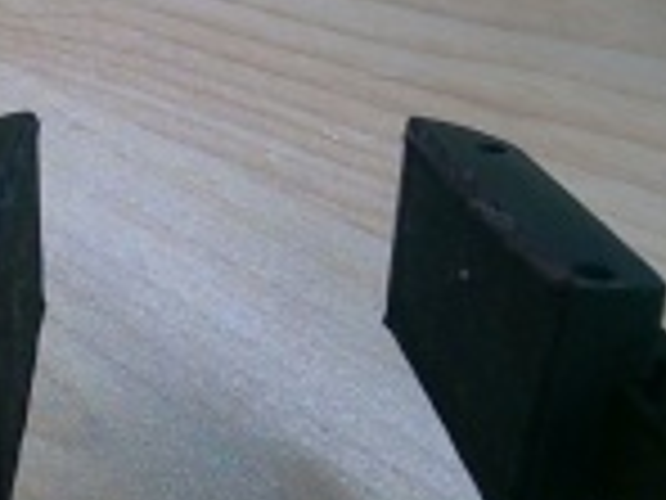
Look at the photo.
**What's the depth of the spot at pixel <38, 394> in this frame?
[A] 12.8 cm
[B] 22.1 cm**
[A]

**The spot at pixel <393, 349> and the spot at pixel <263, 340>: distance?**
1.8 cm

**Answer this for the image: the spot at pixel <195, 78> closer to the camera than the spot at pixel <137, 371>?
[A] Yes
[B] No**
[B]

